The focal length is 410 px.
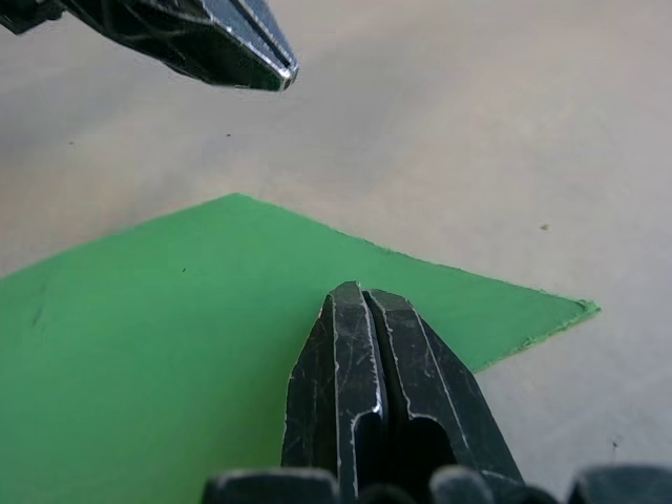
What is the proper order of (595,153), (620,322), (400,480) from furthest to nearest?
(595,153) → (620,322) → (400,480)

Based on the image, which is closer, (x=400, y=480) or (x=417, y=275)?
(x=400, y=480)

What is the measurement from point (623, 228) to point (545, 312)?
3.6cm

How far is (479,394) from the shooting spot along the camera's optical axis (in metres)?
0.07

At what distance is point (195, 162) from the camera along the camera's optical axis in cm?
14.9

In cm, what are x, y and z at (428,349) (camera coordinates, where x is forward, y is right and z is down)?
(6.8, 1.6, 1.7)

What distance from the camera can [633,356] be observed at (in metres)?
0.09

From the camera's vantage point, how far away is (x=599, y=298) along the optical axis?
98 mm

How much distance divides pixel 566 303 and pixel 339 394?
0.07 meters

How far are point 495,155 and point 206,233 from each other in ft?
0.31

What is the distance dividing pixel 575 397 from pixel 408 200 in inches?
2.67

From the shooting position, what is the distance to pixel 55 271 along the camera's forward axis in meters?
0.12

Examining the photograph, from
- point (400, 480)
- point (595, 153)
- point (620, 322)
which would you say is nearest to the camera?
point (400, 480)

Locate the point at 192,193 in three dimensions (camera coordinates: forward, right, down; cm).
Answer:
(14.2, -4.9, -1.9)

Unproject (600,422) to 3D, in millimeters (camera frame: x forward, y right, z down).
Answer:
(84, 55, 36)

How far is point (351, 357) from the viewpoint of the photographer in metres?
0.07

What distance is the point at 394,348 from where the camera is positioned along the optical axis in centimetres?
6.7

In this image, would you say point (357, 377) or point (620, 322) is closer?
point (357, 377)

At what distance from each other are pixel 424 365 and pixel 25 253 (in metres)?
0.14

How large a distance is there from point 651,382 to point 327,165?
0.344 ft

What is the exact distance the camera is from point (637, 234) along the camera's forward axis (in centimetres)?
10.7

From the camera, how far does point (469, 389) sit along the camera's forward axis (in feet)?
0.21

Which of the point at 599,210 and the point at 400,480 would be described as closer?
the point at 400,480
